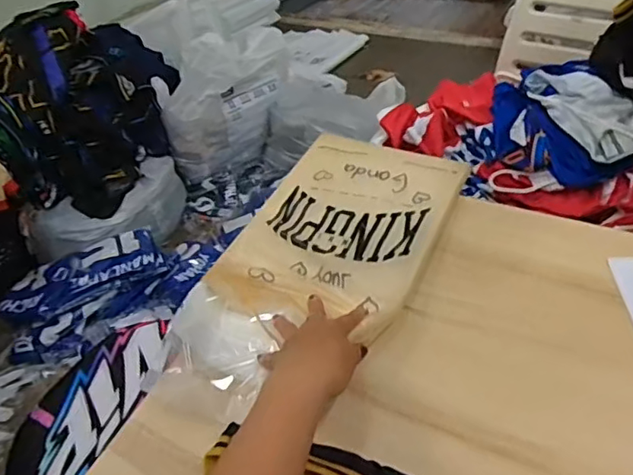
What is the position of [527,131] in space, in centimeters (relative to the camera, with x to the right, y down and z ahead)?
(33.2, -16.7, 90.8)

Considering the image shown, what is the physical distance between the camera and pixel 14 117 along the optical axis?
1.585m

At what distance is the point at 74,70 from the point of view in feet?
5.612

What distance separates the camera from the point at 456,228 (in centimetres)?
69.2

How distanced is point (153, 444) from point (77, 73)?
145.9 cm

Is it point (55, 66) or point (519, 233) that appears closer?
point (519, 233)

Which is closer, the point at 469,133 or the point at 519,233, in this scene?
the point at 519,233

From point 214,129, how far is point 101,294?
0.707 meters

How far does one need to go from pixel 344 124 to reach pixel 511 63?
2.875 ft

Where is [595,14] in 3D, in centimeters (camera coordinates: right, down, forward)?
(47.8, -38.3, 99.1)

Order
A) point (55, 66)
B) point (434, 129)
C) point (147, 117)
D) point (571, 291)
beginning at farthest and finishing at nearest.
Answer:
point (147, 117), point (55, 66), point (434, 129), point (571, 291)

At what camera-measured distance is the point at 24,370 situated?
1423mm

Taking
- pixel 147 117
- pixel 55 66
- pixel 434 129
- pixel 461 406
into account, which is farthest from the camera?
pixel 147 117

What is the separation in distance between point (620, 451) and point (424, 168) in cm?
41.0

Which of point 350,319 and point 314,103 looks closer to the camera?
point 350,319

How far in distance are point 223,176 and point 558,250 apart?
1.484m

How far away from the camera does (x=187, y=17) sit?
2.232m

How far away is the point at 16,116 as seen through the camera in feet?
5.232

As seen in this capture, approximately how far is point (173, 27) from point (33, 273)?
110.2 cm

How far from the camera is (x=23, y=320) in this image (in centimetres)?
150.2

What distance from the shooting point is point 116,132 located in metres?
1.754

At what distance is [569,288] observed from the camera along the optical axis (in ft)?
2.015

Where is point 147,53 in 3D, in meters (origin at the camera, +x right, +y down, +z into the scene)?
(-0.572, -0.623, 1.962)
